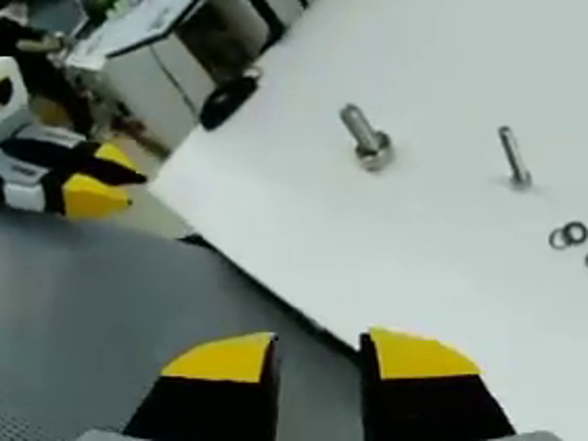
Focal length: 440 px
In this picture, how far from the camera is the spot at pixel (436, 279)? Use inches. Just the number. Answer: 12.5
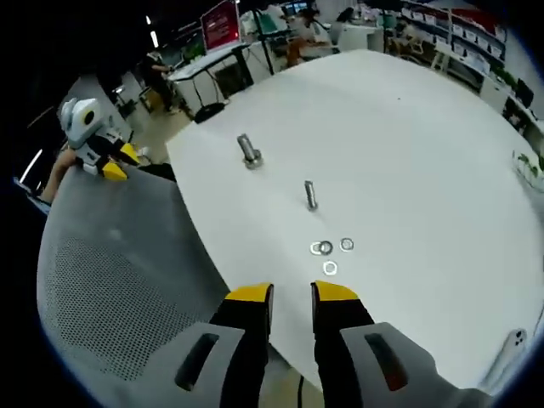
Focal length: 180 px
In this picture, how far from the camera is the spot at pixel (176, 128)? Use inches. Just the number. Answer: 92.5
